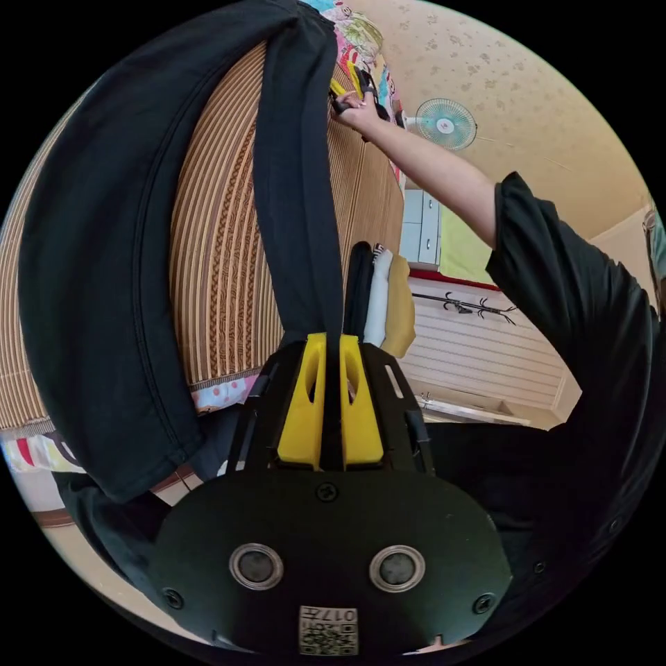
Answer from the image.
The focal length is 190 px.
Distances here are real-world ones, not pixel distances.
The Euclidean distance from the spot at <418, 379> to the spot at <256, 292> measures 285 cm.
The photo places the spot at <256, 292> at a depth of 27 cm.
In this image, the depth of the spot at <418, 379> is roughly 271 cm.
